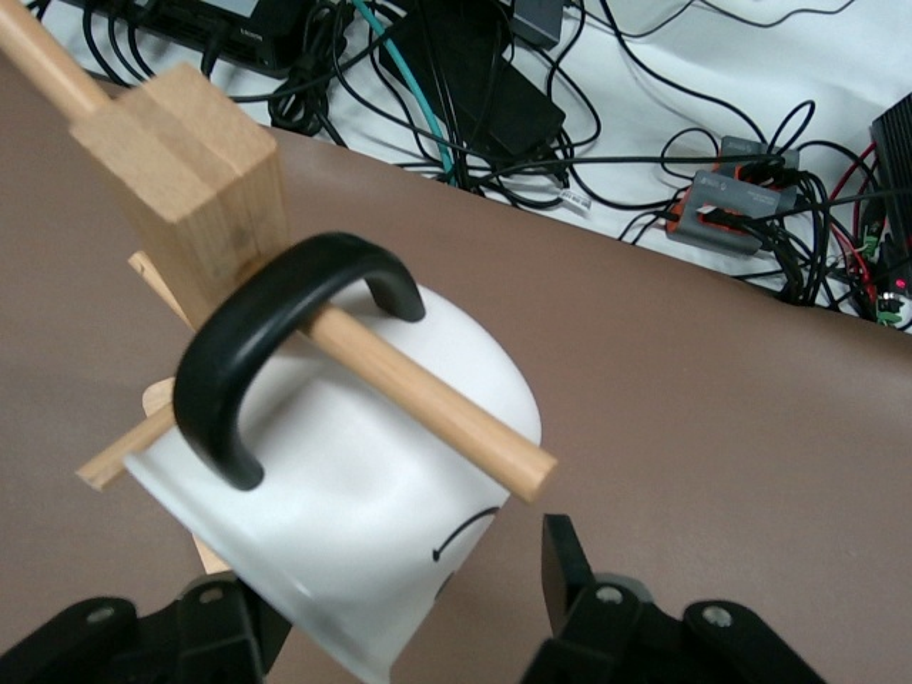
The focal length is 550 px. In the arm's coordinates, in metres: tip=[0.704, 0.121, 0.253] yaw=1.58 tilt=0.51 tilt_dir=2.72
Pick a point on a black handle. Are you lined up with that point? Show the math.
Black handle: pixel (230, 349)
Where the gripper would land: (425, 556)
Gap right in the picture ≈ -0.048 m
Gap up in the picture ≈ 0.036 m
Picture right, in the arm's axes = (cos(yaw), sin(yaw)) = (cos(1.58), sin(1.58)) = (-0.009, 1.000)
Picture up, in the arm's axes = (-sin(yaw), cos(yaw)) = (-1.000, -0.009)
Move = gap right · picture right + gap up · picture up = -0.048 · (-0.009, 1.000) + 0.036 · (-1.000, -0.009) = (-0.036, -0.048) m
Goal = tip + move = (0.704, 0.121) + (-0.036, -0.048) = (0.668, 0.073) m
Distance to move = √((-0.036)² + (-0.048)²) = 0.060 m
Lined up (within 0.02 m)? 0.060 ≥ 0.02, so no
